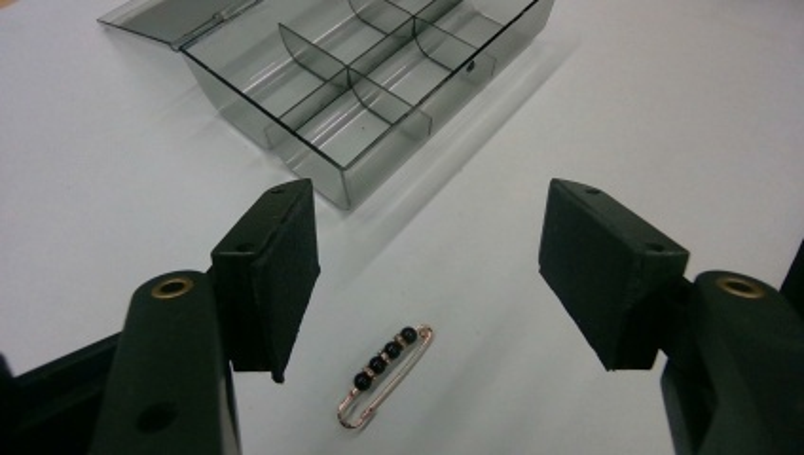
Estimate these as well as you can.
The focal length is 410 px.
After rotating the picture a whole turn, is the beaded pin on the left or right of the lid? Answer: right
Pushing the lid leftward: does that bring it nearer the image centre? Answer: no
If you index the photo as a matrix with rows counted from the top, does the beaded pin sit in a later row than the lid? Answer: yes
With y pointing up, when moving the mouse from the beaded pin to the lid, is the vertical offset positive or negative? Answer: positive
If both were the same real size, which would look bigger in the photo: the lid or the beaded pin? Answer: the beaded pin
